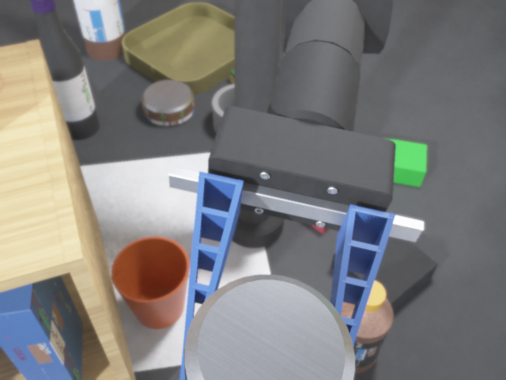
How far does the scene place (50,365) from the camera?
1.710ft

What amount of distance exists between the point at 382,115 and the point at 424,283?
1.074 feet

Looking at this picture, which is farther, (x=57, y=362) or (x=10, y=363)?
(x=10, y=363)

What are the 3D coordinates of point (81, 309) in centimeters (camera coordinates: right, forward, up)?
(-20.6, 65.0, -14.4)

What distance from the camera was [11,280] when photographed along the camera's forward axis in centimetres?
36.1

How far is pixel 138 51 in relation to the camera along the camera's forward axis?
1.018m

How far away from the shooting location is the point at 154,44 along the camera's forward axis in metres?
1.033

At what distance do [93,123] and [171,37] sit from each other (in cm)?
28.6

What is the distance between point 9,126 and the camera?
1.500 feet

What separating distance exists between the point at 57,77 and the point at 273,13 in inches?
14.89

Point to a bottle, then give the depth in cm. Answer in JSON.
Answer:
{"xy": [66, 72], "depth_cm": 76.6}

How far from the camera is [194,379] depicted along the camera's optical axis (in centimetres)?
15.9

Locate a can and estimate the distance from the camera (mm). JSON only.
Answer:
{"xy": [168, 103], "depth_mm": 870}

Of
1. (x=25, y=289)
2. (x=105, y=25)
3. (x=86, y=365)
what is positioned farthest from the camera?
(x=105, y=25)

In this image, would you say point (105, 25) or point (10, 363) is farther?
point (105, 25)

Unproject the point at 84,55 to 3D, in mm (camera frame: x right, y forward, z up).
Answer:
(-315, 1013, 253)

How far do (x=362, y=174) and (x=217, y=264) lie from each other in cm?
8.4

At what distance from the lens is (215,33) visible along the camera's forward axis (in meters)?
1.060

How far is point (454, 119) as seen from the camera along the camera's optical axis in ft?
2.969
